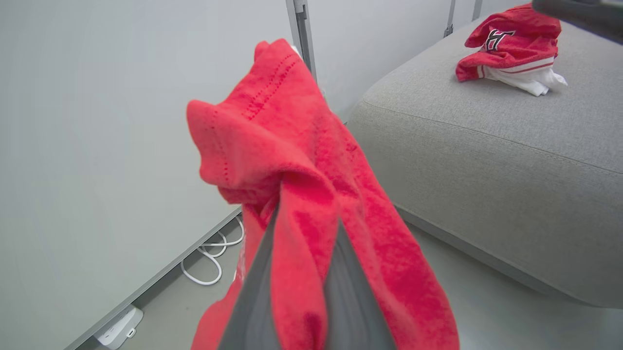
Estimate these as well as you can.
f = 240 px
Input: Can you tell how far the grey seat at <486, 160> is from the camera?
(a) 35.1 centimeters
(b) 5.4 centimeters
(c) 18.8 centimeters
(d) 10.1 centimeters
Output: a
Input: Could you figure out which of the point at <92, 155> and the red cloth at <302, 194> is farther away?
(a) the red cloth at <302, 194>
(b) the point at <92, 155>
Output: b
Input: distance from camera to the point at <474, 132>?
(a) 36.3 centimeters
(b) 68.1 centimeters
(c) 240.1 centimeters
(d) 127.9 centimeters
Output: a
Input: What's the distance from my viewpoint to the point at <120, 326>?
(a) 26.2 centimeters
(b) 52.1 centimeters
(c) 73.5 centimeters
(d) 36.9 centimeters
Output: b
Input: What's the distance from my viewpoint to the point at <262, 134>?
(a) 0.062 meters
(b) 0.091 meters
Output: b
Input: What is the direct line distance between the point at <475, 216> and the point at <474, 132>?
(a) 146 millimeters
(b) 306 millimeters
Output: a
